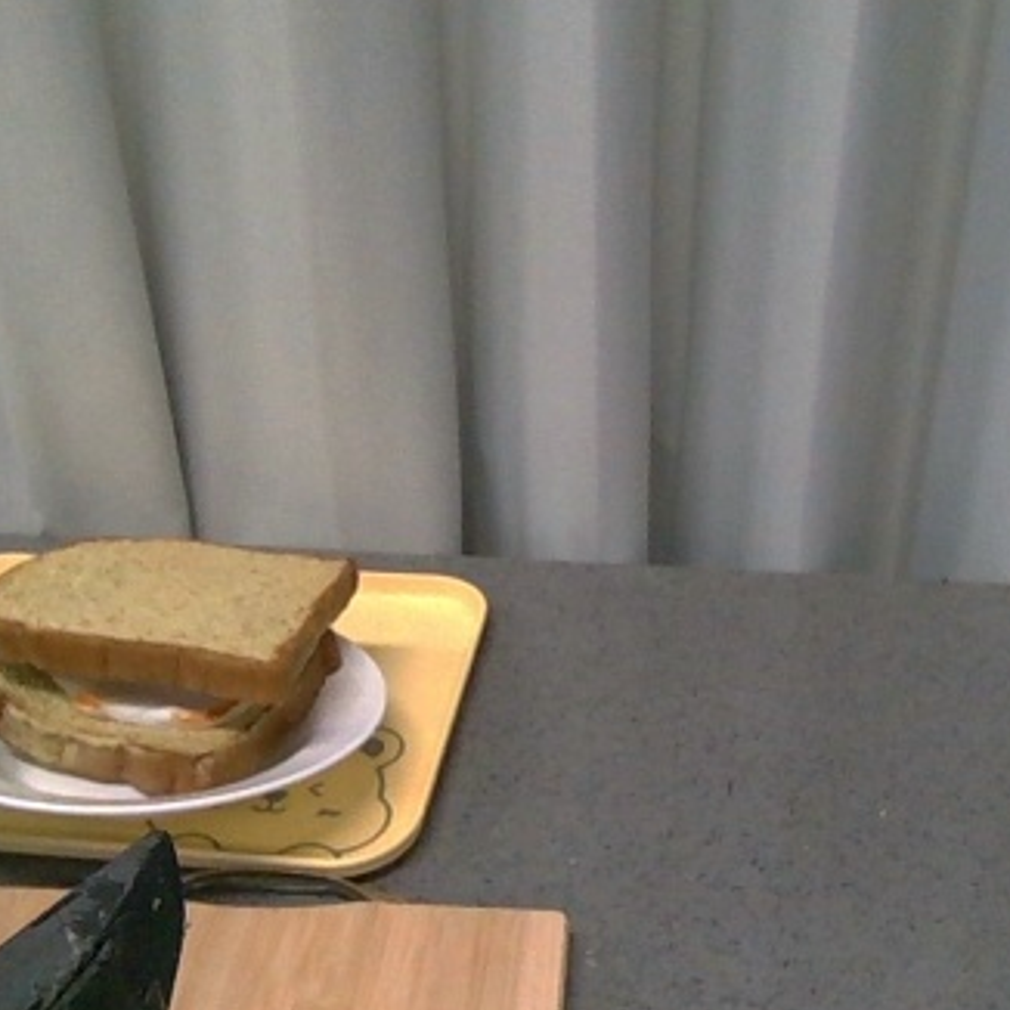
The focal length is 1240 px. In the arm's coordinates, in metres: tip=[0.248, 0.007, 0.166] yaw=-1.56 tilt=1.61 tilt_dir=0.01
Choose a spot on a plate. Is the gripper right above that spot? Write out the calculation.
Plate: pixel (351, 704)
Where the gripper would land: below the picture
Offset right in the picture ≈ -0.105 m
Offset up in the picture ≈ 0.372 m
Picture right, in the arm's axes = (cos(yaw), sin(yaw)) = (cos(-1.56), sin(-1.56)) = (0.011, -1.000)
Picture up, in the arm's axes = (-sin(yaw), cos(yaw)) = (1.000, 0.011)
Move = offset right × picture right + offset up × picture up = -0.105 × (0.011, -1.000) + 0.372 × (1.000, 0.011) = (0.371, 0.109) m
Target = tip + move = (0.248, 0.007) + (0.371, 0.109) = (0.619, 0.116) m
Distance to move = √(0.371² + 0.109²) = 0.387 m
Lined up (within 0.02 m)? 0.387 ≥ 0.02, so no
